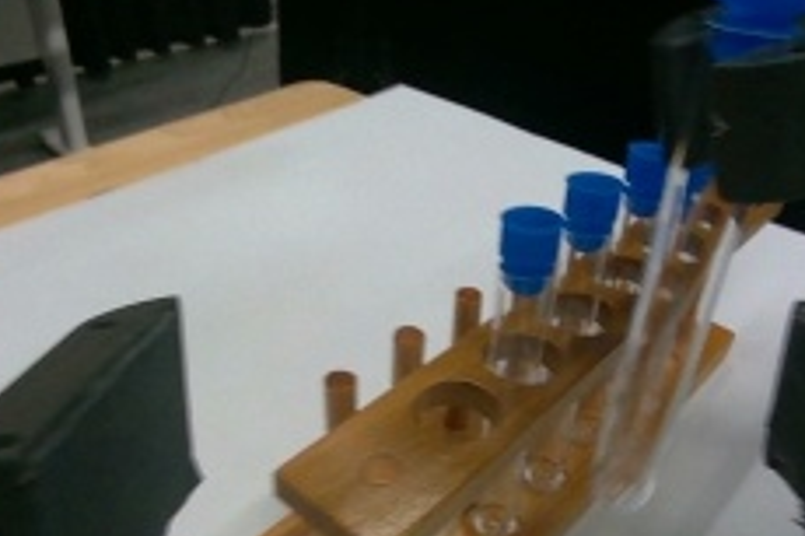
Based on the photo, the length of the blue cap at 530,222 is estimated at 0.9 inches.
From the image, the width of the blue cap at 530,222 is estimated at 0.6 inches.
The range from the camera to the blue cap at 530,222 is 7.7 inches.
